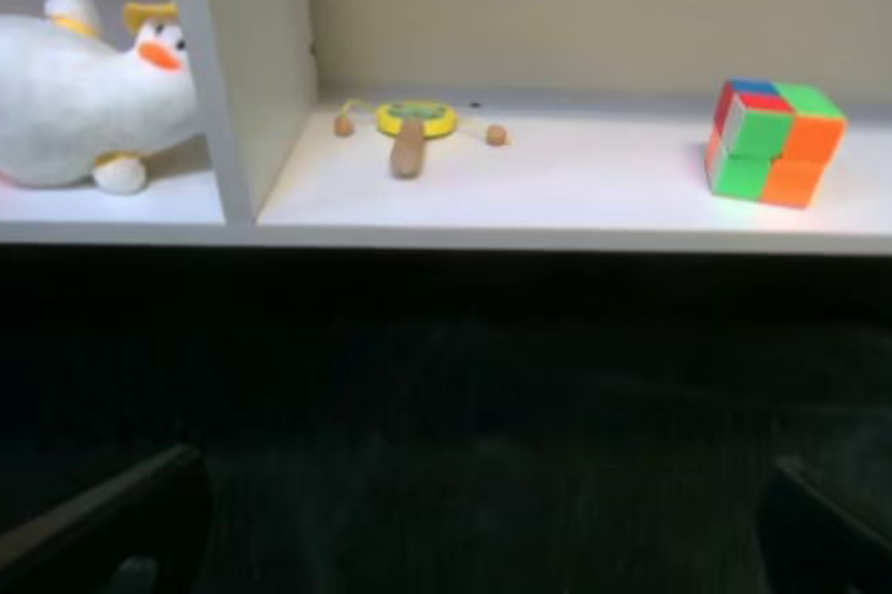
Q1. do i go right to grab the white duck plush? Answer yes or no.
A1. No.

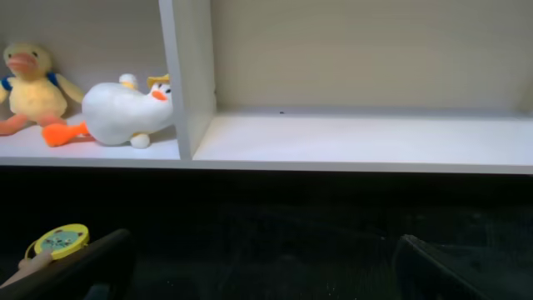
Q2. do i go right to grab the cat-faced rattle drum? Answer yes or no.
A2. No.

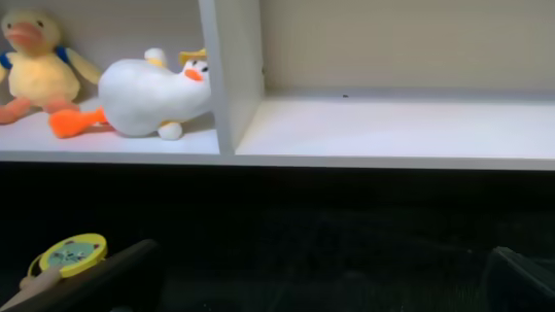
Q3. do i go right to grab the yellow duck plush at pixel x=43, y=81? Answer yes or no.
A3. No.

